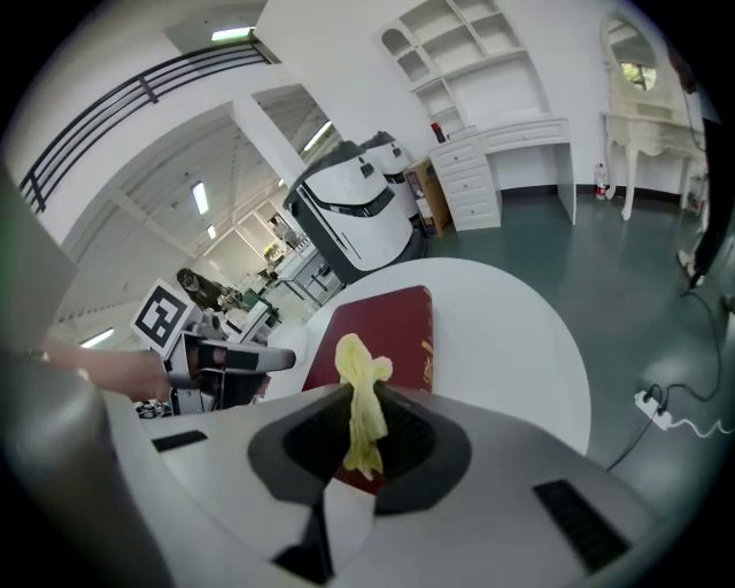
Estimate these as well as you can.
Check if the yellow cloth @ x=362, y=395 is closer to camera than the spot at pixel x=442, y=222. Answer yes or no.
Yes

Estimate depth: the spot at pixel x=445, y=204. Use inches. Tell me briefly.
It's about 56.4 inches away.

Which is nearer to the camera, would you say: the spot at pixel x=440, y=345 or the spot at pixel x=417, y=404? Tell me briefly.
Going with the spot at pixel x=417, y=404.

